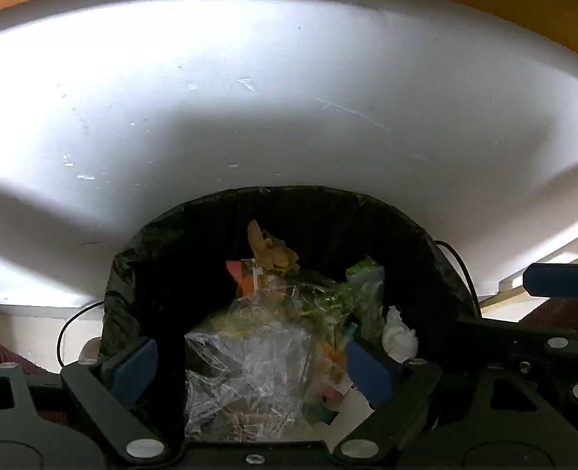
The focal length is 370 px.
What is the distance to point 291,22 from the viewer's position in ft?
0.507

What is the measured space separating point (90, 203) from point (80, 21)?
0.182m

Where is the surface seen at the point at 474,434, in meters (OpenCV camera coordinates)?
(0.038, 0.038, 0.058)

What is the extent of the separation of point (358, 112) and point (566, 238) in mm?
431

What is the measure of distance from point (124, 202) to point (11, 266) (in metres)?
0.253

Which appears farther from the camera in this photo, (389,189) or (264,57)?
(389,189)

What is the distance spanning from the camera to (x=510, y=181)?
0.967 ft

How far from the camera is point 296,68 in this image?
0.183m

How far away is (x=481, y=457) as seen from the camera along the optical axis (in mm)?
51

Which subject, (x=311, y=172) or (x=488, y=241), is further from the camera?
(x=488, y=241)

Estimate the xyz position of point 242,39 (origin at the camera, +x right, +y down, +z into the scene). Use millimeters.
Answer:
(-21, -96, 161)

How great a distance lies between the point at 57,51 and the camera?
0.143 meters

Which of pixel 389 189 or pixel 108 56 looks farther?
pixel 389 189

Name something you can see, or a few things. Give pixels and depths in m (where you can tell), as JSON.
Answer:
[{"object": "bin", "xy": [140, 289]}, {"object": "white wall", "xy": [258, 93], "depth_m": 0.198}]

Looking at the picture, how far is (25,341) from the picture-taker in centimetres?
54.1

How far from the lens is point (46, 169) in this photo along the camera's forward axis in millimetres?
231

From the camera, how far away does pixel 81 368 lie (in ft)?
0.286

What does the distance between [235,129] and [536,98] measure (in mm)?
207
